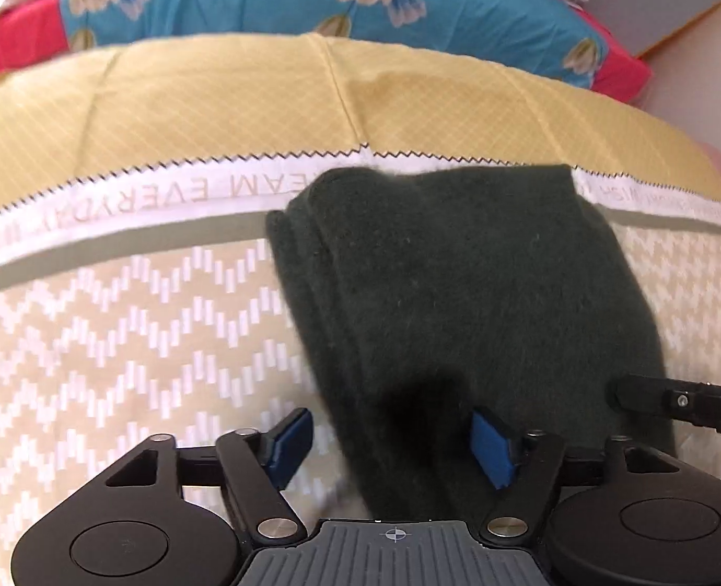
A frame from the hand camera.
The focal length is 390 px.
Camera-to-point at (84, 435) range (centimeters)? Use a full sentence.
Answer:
Seen from the camera, the point at (84, 435) lies at a depth of 16.8cm.
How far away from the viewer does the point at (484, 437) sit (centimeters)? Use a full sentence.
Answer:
Looking through the camera, the point at (484, 437) is about 11.8cm away.
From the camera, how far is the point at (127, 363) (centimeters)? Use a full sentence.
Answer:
The distance from the camera to the point at (127, 363) is 19.4cm.
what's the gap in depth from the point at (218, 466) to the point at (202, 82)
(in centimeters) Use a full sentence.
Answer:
From the viewpoint, the point at (202, 82) is farther than the point at (218, 466) by approximately 20.3cm.
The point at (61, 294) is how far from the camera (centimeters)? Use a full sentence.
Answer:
Relative to the camera, the point at (61, 294) sits at a depth of 20.3cm.
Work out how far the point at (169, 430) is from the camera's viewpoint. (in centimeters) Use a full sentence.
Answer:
The point at (169, 430) is at a depth of 18.1cm.
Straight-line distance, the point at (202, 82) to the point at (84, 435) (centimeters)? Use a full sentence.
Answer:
The direct distance between the point at (202, 82) and the point at (84, 435) works out to 29.3cm.
